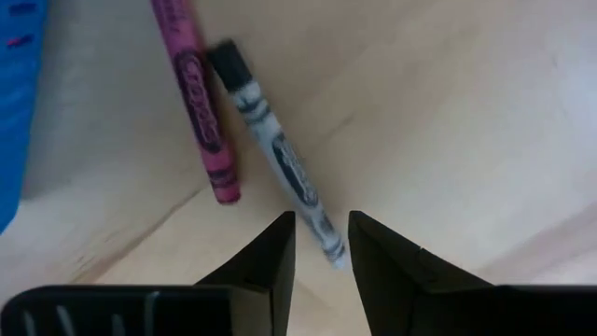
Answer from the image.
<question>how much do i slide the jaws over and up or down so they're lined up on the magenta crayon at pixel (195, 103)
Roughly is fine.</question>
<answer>39 millimeters to the left, 44 millimeters up</answer>
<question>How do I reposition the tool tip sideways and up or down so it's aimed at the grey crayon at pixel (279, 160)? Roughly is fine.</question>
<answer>17 millimeters to the left, 25 millimeters up</answer>
